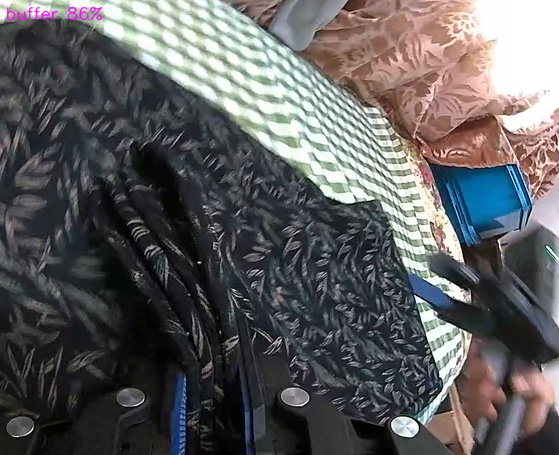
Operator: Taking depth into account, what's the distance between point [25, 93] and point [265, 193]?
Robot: About 15.1 centimetres.
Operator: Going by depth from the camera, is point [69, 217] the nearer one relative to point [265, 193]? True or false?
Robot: True.
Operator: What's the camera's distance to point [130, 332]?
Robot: About 11.7 centimetres.
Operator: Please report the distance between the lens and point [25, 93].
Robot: About 11.3 centimetres.
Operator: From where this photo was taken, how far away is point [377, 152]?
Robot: About 63.0 centimetres.
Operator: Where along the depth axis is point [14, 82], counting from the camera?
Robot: About 11.0 centimetres.
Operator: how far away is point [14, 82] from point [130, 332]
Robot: About 11.5 centimetres.
